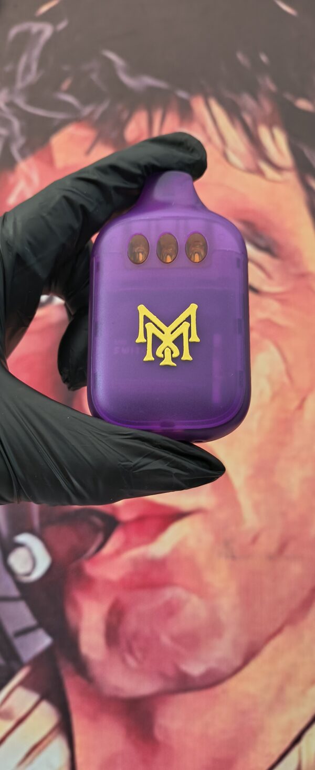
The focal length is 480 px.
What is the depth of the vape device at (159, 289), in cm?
15.3
